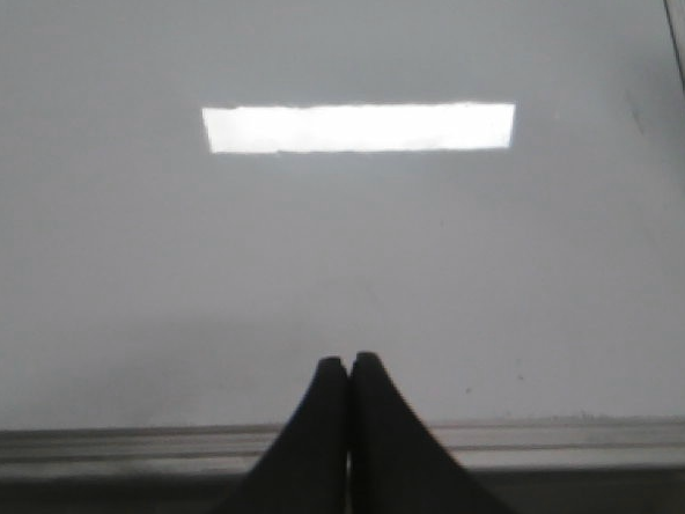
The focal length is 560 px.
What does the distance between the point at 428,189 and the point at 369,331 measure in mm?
67

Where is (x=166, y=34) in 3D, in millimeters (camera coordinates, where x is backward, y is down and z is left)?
(-260, -102, 81)

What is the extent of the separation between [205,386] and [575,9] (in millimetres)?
242

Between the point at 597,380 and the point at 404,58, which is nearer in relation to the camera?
the point at 597,380

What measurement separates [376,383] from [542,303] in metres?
0.15

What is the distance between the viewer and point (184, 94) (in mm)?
252

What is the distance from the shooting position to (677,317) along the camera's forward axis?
23.0cm

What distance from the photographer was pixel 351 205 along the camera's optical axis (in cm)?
24.0

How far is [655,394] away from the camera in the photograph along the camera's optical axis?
22.1cm

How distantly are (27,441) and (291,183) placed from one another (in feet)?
0.45

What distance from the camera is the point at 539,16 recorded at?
270 mm

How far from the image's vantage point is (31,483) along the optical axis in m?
0.20

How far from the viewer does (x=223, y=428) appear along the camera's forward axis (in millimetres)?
213

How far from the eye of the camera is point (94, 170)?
0.790ft

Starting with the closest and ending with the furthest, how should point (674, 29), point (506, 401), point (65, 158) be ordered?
point (506, 401), point (65, 158), point (674, 29)

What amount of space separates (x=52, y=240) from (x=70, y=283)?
0.065 feet

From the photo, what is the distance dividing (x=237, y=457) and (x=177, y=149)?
12.8cm

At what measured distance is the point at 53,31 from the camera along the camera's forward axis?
10.18 inches

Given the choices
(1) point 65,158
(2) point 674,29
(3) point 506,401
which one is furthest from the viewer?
(2) point 674,29

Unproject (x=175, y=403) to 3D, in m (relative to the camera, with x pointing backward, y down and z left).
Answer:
(-0.216, 0.055, 0.063)

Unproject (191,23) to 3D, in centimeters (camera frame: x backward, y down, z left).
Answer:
(-26.2, -10.8, 7.0)

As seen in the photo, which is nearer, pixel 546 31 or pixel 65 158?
pixel 65 158

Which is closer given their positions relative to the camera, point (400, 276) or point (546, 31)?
point (400, 276)
